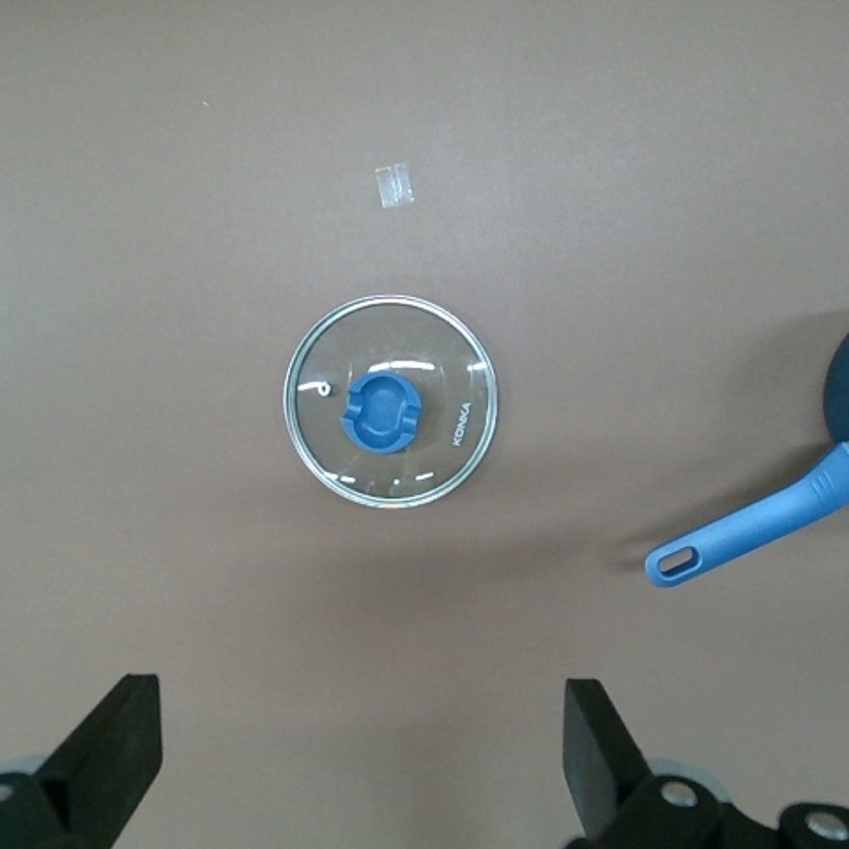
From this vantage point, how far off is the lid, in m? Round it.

0.50 m, roughly.

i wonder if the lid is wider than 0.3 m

No

